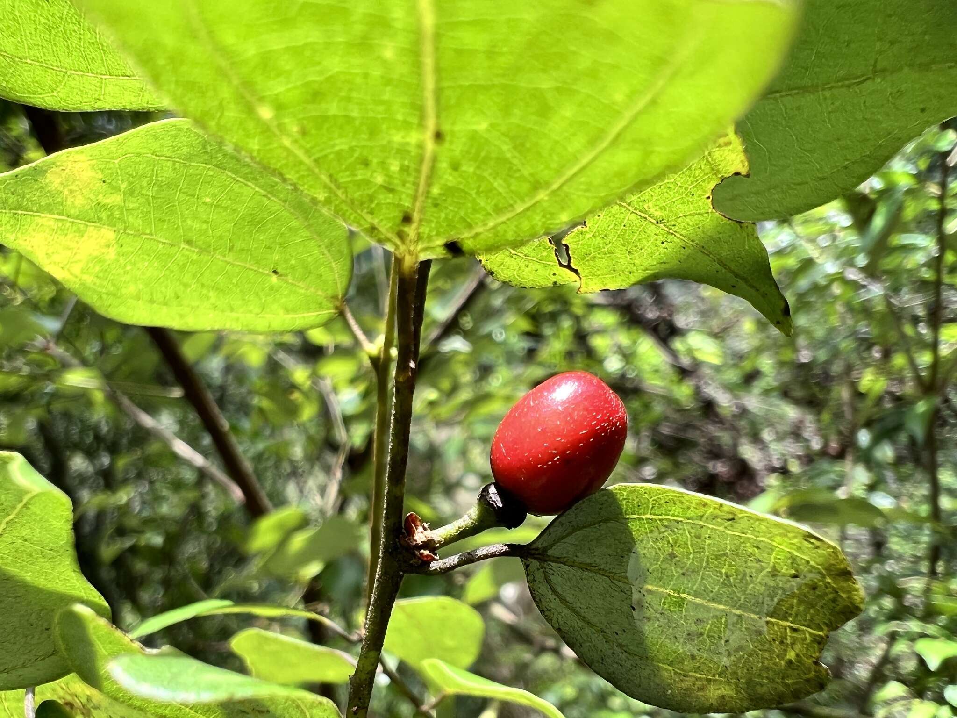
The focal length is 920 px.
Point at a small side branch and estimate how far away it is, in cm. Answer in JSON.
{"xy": [211, 422], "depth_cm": 24.8}
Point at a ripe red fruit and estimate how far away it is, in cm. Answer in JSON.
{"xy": [560, 441], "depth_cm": 11.4}
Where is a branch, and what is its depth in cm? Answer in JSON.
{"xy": [158, 430], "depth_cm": 30.3}
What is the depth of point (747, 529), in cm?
11.1
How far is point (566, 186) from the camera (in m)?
0.092
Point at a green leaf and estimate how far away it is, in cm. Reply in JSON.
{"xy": [660, 243], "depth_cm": 11.6}
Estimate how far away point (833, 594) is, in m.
0.111
